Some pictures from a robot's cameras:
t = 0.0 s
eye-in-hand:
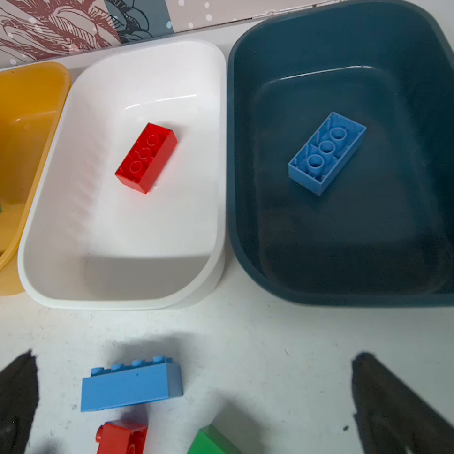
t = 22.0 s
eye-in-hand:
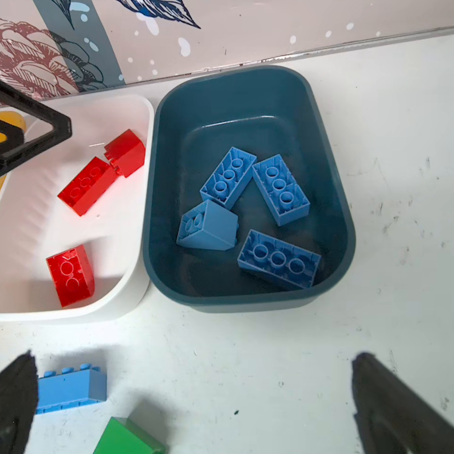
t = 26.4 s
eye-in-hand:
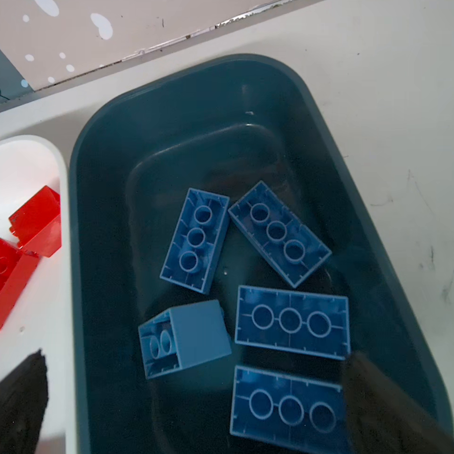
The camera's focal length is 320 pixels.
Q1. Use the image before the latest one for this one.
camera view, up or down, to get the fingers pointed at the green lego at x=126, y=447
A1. down

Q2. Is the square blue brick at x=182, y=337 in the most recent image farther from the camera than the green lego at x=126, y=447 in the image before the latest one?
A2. no

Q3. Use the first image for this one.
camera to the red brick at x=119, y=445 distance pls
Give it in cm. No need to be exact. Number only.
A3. 20

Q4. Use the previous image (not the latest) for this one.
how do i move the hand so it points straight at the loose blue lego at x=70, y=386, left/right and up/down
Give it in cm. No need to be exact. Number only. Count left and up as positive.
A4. [10, -15]

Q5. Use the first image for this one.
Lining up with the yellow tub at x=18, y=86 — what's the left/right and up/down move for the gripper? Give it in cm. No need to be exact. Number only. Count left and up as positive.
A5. [21, 2]

